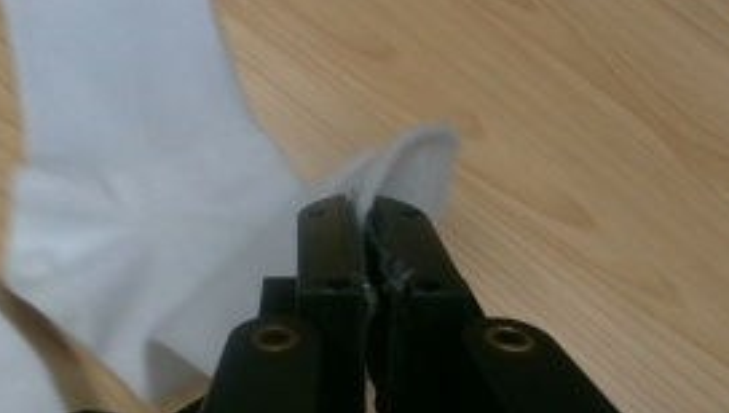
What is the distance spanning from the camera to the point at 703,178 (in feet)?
0.76

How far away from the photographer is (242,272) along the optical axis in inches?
6.93

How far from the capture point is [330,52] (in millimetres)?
214

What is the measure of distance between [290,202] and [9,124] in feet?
0.31

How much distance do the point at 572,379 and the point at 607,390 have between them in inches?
5.52

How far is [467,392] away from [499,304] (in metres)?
0.13

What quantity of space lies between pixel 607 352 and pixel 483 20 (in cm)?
13.1

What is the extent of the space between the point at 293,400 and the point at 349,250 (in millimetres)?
32

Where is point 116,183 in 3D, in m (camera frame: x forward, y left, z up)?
(0.177, 0.078, 0.007)

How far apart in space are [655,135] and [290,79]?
13.9 cm

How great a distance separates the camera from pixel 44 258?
163 mm

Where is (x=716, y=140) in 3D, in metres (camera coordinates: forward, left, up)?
(0.240, -0.134, 0.025)

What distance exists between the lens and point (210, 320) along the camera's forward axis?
0.17m

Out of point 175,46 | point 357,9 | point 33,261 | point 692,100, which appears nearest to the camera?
point 33,261

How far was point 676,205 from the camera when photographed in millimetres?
224

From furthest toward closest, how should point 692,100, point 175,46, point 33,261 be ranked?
point 692,100 > point 175,46 > point 33,261

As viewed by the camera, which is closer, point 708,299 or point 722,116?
point 708,299

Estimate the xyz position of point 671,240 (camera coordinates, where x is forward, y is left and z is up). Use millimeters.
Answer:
(218, -107, -12)

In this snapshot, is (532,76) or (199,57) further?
(532,76)

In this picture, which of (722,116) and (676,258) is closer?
(676,258)

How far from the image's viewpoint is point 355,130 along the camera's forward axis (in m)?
0.20

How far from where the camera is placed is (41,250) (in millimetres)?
163

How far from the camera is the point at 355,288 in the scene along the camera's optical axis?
7.9 cm
